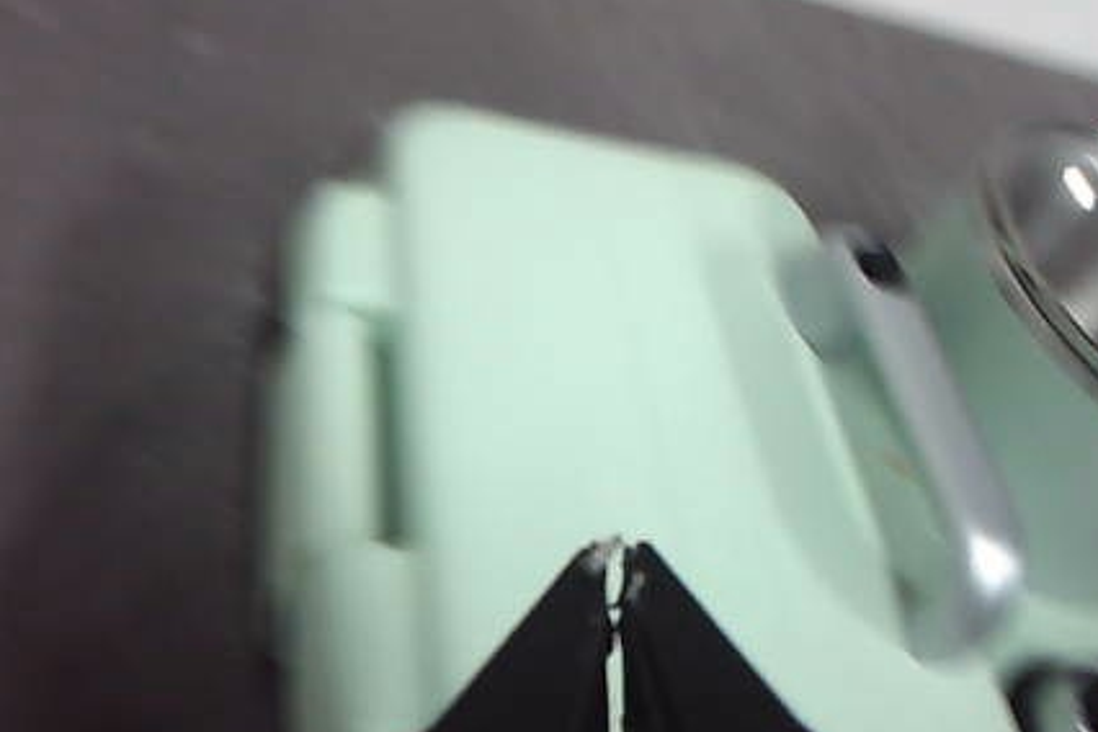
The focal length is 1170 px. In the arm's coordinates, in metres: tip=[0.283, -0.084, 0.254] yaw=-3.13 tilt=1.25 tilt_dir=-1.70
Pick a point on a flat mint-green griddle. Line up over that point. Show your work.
Flat mint-green griddle: at (547, 382)
Where the gripper would land: below the image
Error right in the image ≈ 0.032 m
Error up in the image ≈ 0.164 m
Image right, in the arm's axes = (cos(yaw), sin(yaw)) = (cos(-3.13), sin(-3.13)) = (-1.000, -0.012)
Image up, in the arm's axes = (-sin(yaw), cos(yaw)) = (0.012, -1.000)
Move = error right × image right + error up × image up = 0.032 × (-1.000, -0.012) + 0.164 × (0.012, -1.000) = (-0.030, -0.164) m
Goal = tip + move = (0.283, -0.084) + (-0.030, -0.164) = (0.253, -0.248) m
Distance to move = √((-0.030)² + (-0.164)²) = 0.167 m
Lined up before moving (within 0.02 m)? 0.167 ≥ 0.02, so no
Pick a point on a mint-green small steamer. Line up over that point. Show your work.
Mint-green small steamer: at (1060, 431)
Where the gripper would land: below the image
Error right in the image ≈ 0.190 m
Error up in the image ≈ 0.175 m
Image right, in the arm's axes = (cos(yaw), sin(yaw)) = (cos(-3.13), sin(-3.13)) = (-1.000, -0.012)
Image up, in the arm's axes = (-sin(yaw), cos(yaw)) = (0.012, -1.000)
Move = error right × image right + error up × image up = 0.190 × (-1.000, -0.012) + 0.175 × (0.012, -1.000) = (-0.188, -0.177) m
Goal = tip + move = (0.283, -0.084) + (-0.188, -0.177) = (0.095, -0.261) m
Distance to move = √((-0.188)² + (-0.177)²) = 0.258 m
Lined up before moving (within 0.02 m)? 0.258 ≥ 0.02, so no
